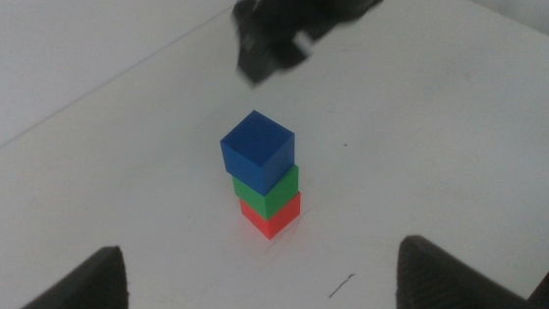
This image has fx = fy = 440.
**Measure the gap from the fingertips to the green cube located at <267, 204>. Use inches.**
13.3 inches

**How far am I from the small deep-blue cube located at <258, 144>, measured at the fingertips (inches)?**
12.0 inches

